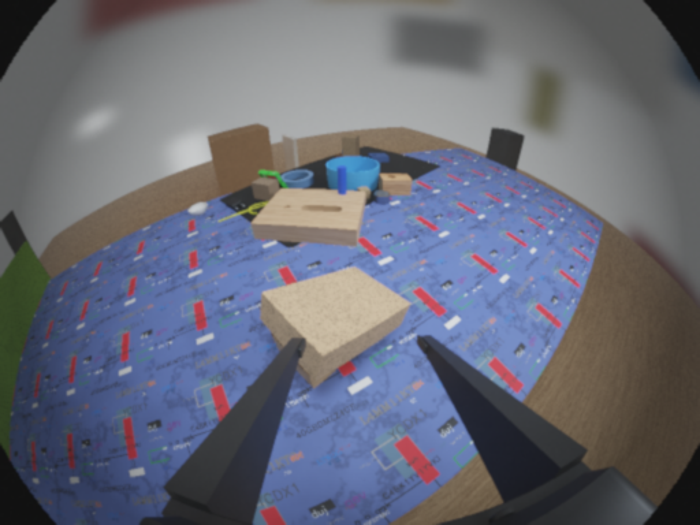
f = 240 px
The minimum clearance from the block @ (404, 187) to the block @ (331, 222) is 0.075 m.
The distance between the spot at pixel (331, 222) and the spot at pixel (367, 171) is 0.223 m.
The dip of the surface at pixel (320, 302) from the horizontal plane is 21°.
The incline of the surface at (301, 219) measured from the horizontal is 2°.
